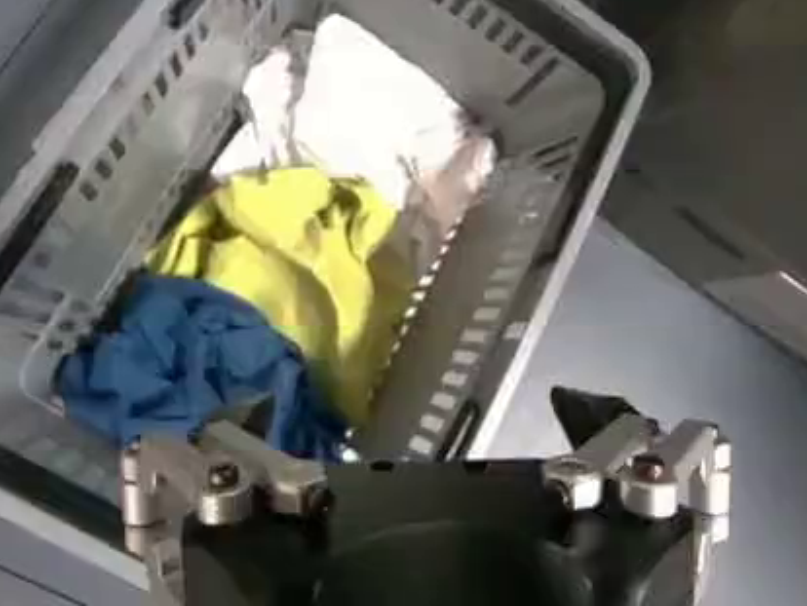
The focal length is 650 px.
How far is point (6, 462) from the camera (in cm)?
32.9
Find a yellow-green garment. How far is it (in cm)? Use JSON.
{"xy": [283, 232], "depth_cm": 48.1}
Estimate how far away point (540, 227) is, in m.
0.43
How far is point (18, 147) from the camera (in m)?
0.55
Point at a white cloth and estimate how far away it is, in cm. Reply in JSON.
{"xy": [357, 115], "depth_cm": 55.0}
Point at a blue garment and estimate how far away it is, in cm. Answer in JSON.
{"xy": [192, 357], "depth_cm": 46.7}
